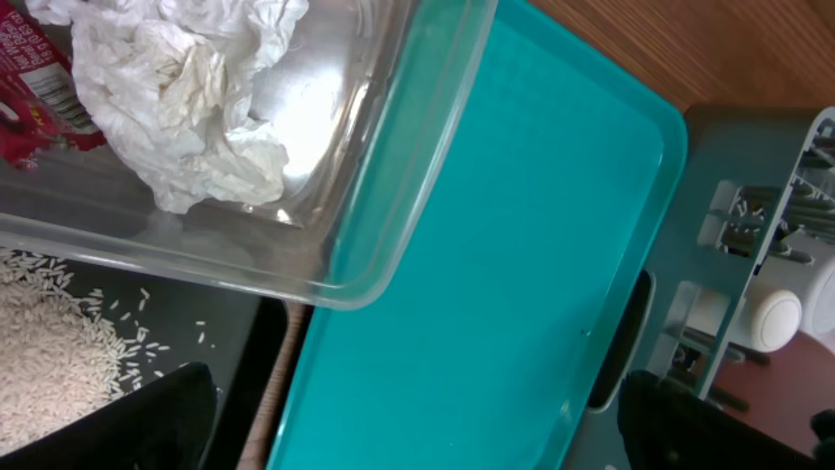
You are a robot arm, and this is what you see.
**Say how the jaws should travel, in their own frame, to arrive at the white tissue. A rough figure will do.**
Left by 4 inches, up by 2 inches and forward by 5 inches.

